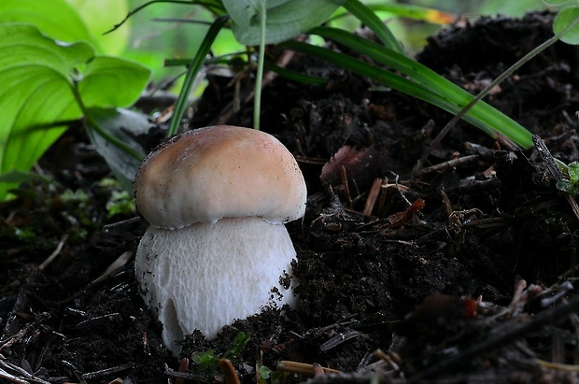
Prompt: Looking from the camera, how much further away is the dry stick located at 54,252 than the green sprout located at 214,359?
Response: 106 millimeters.

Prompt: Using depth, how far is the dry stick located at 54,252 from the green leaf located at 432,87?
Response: 184 millimeters.

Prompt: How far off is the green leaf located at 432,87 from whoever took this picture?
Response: 302 millimeters.

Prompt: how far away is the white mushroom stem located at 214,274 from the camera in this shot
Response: 263 millimeters.

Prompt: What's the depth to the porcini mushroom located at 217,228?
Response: 266 millimeters.

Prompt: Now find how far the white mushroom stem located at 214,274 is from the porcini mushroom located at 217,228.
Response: 16 millimeters.

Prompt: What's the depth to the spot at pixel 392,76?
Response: 313 millimeters.

